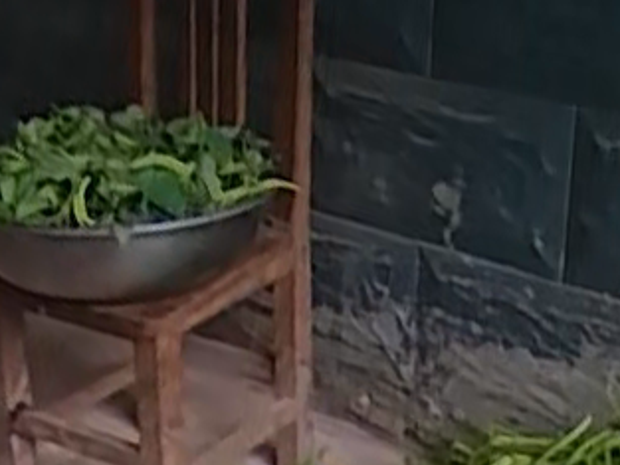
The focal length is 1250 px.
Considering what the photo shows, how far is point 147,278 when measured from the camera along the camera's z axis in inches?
48.22

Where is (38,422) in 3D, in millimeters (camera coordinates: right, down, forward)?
(-303, 214, 1432)

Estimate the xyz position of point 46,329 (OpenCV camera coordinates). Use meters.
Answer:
(-0.367, 0.137, 1.790)

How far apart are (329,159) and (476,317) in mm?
285

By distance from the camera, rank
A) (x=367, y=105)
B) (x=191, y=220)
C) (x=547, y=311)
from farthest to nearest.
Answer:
(x=367, y=105) > (x=547, y=311) > (x=191, y=220)

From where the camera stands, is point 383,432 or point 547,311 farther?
point 383,432

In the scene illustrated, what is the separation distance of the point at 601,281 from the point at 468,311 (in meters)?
0.208

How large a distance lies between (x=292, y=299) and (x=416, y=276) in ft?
0.555

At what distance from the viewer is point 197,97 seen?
61.68 inches

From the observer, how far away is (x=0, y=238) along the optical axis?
127.0cm

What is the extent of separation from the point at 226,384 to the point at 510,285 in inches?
17.61

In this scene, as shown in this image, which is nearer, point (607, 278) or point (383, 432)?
point (607, 278)

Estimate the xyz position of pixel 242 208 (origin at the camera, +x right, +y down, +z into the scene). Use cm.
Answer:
(-6.5, -2.3, 122.5)

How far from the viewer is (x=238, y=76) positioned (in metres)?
1.530

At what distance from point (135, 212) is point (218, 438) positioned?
0.543 m

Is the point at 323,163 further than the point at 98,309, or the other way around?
the point at 323,163

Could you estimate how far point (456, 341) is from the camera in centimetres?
147.0

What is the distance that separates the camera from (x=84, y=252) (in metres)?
1.187

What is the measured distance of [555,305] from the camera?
4.423ft

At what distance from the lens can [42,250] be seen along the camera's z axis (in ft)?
4.010

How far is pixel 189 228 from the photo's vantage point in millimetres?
1199

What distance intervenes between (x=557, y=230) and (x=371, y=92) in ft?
0.995

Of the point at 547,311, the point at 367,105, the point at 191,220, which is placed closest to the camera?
the point at 191,220
